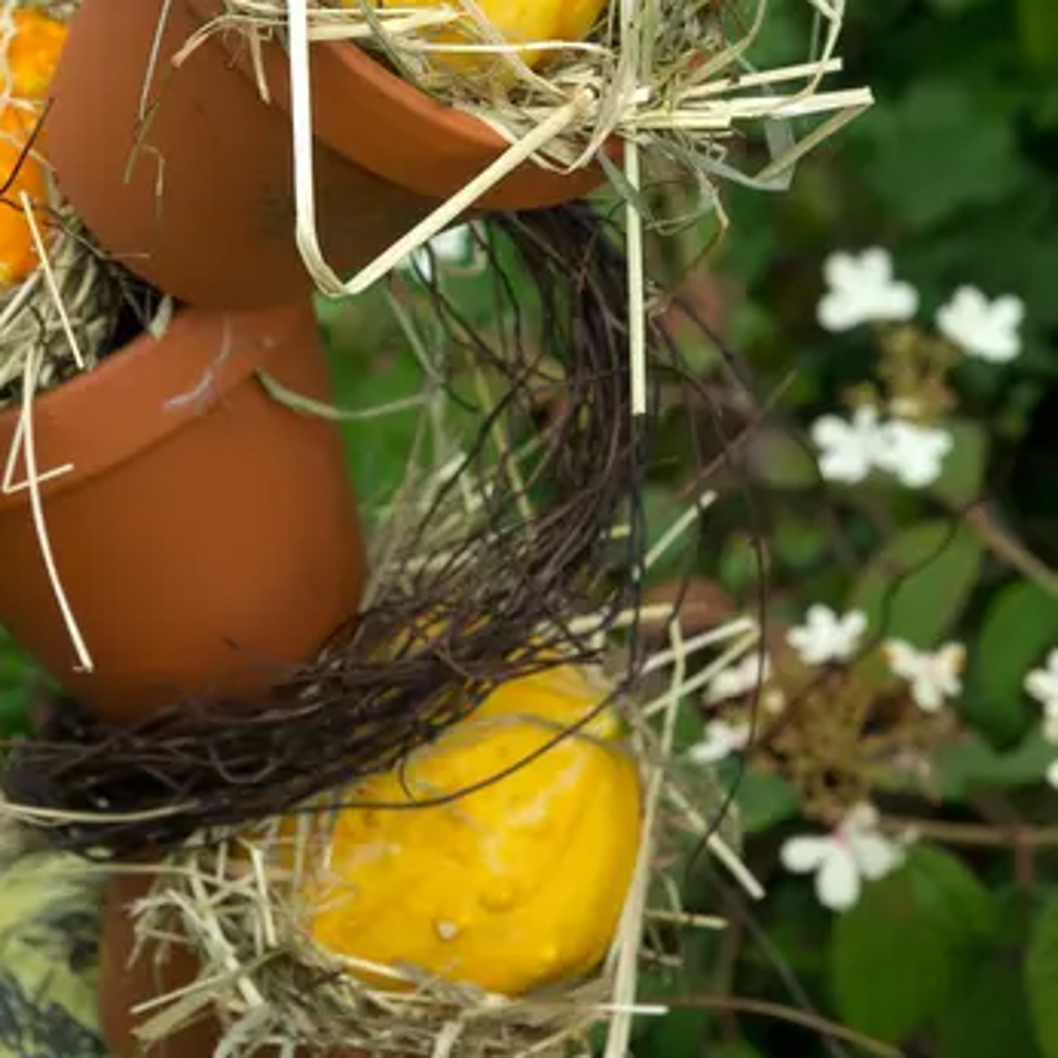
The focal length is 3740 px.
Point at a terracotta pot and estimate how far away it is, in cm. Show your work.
Position in the image: (243, 145)
Edge pixels: (53, 102), (591, 188)
Apparent span = sqrt((591 - 53)^2 + (188 - 102)^2) = 545 px
Real span: about 12.3 cm
Depth = focal length * real span / apparent span = 3740 * 12.3 / 545 = 84.4 cm
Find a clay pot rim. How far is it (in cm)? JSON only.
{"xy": [77, 408], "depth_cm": 88.7}
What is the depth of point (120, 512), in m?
0.91
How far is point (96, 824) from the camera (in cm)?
95.7
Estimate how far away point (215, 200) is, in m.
0.85
